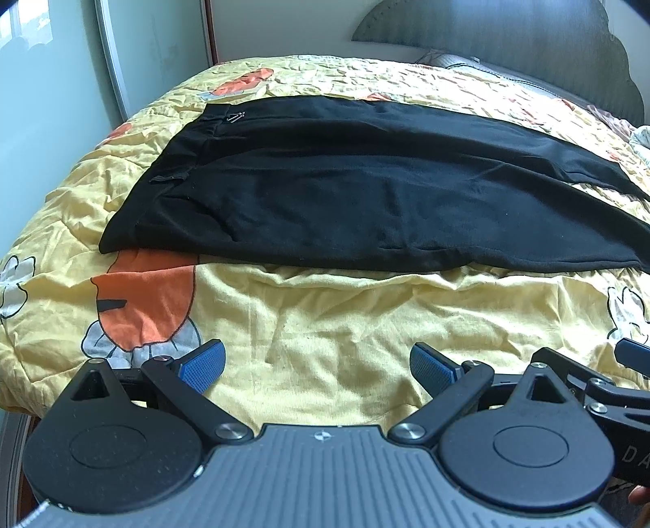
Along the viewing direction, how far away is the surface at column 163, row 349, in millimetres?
The depth is 159 mm.

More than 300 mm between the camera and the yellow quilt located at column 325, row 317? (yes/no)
No.

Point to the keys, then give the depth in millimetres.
I don't see any keys in this image.

